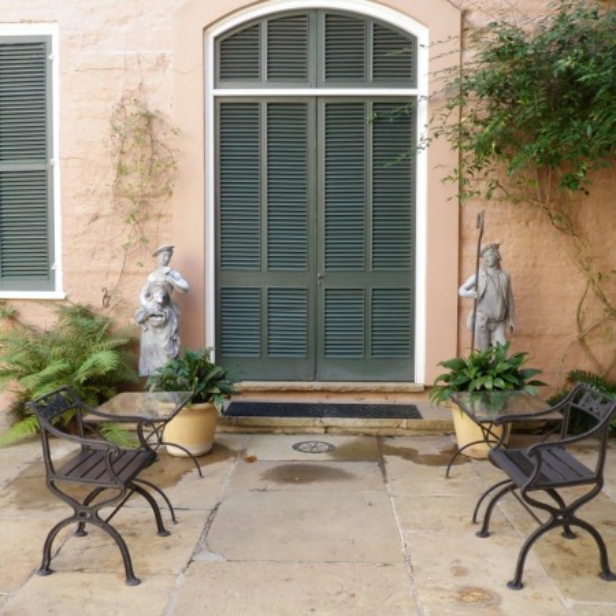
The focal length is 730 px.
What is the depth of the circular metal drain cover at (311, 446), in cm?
581.6
